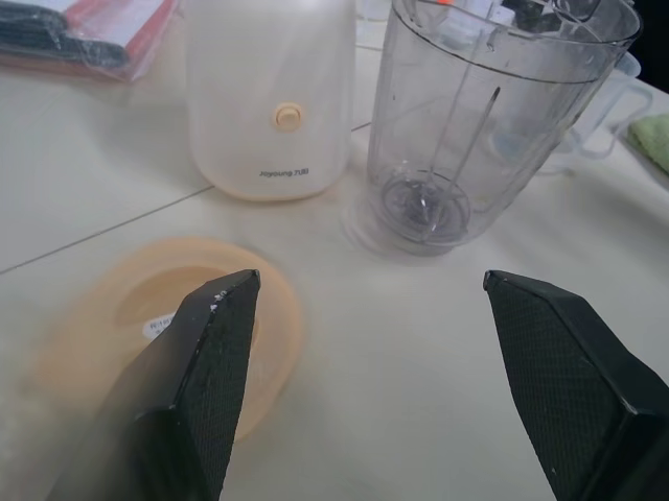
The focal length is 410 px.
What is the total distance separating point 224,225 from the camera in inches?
12.13

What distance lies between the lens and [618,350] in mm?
64

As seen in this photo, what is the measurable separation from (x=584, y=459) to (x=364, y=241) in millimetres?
261

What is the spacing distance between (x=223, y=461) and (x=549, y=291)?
2.70 inches

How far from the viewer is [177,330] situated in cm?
6.8

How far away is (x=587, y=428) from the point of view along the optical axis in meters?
0.063

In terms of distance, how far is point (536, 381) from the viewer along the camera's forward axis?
7.8 cm

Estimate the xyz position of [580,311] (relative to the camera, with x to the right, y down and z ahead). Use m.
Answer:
(0.044, 0.010, 0.072)

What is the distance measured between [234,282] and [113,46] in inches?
16.81

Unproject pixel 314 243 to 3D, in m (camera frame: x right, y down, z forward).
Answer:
(-0.015, -0.008, 0.312)

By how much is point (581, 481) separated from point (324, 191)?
1.000 feet

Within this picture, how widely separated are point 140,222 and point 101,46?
0.760 feet

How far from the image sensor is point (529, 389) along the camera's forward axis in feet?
0.265

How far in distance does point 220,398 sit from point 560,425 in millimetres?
58

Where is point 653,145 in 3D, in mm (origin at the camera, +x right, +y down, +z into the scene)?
(343, -117, 437)

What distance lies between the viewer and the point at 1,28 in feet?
1.314

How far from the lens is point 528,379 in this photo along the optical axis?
3.20 inches

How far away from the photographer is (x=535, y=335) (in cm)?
7.9
